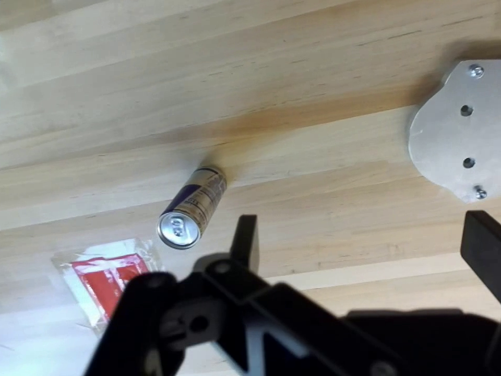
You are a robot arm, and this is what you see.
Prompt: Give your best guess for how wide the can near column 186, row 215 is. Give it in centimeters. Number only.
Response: 5.1

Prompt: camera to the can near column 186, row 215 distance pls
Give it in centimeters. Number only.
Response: 42.7

